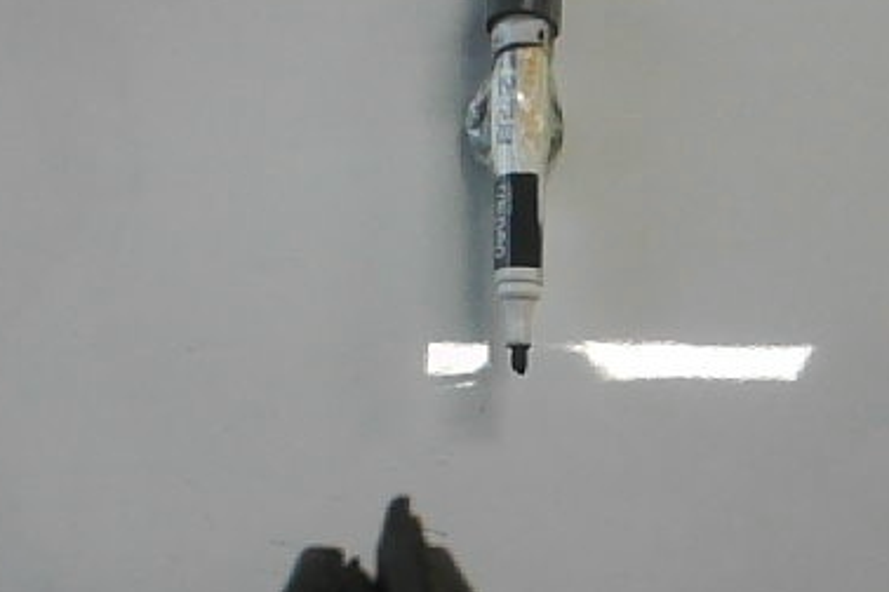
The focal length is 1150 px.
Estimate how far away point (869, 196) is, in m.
0.366
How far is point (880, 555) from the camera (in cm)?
35.8
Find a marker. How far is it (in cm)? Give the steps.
Pixel: (511, 113)
Edges: (473, 145), (558, 145)
Span in pixels = 558 - 473 = 85 px
Real span ≈ 2.6 cm
Distance from the camera = focal length * real span / span in pixels = 1150 * 2.6 / 85 = 35.2 cm
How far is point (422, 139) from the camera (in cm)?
36.6
